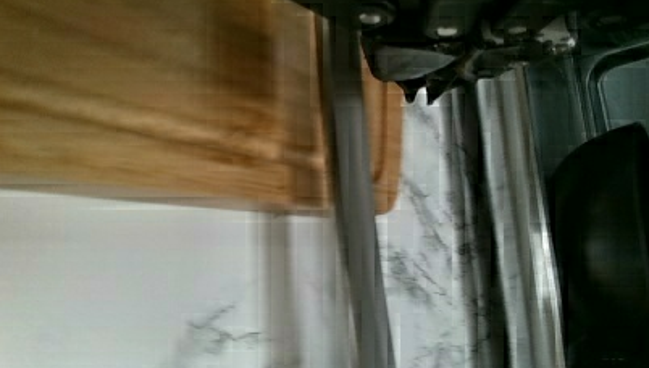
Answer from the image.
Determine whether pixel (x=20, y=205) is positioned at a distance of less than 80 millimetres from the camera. No.
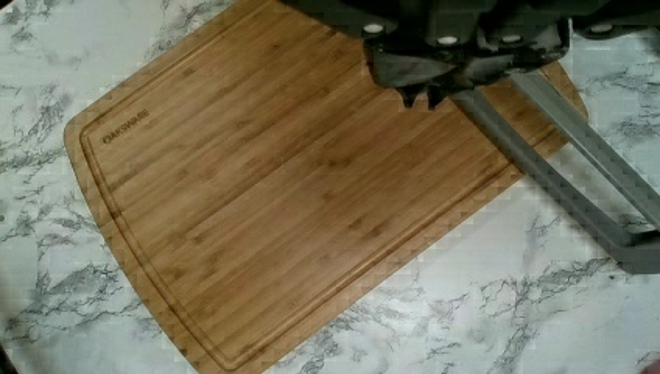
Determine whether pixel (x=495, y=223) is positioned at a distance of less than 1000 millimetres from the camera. Yes.
